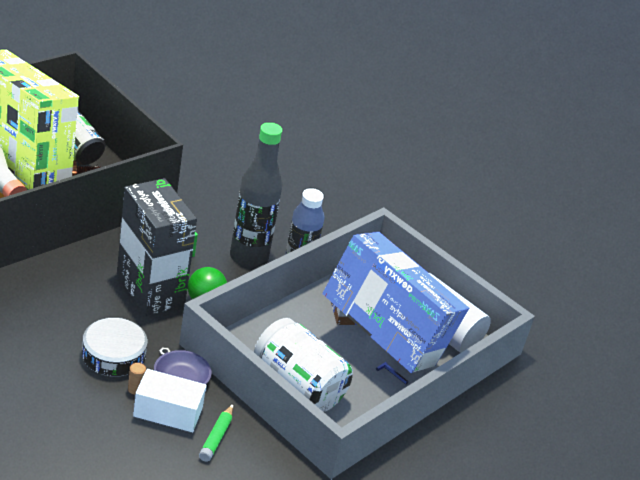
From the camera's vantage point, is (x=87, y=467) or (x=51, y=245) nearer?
(x=87, y=467)

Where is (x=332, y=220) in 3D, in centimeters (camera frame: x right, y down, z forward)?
(2.0, -3.1, 202.3)

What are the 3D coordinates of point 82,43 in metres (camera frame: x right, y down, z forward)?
(-0.437, -0.361, 2.320)

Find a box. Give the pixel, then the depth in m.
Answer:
[169,400], 1.593 m

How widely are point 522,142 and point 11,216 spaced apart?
38.73 inches

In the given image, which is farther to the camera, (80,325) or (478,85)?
(478,85)

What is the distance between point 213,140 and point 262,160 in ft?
1.21

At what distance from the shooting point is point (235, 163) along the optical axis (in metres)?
2.10

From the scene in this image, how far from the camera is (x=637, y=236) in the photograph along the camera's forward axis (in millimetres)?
2135

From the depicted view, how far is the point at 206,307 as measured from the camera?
1.71 metres

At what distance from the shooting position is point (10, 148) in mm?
1862

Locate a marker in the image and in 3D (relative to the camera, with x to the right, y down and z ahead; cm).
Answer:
(216, 435), at (-13.1, 24.8, 159.8)

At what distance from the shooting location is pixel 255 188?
1.81 meters

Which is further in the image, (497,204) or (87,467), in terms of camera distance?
(497,204)

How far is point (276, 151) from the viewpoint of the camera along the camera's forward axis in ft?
5.88

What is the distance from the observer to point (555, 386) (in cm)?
180.3

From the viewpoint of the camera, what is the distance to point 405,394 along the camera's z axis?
162.9 centimetres

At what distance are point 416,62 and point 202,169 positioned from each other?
60.4 centimetres

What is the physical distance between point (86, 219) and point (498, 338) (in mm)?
625
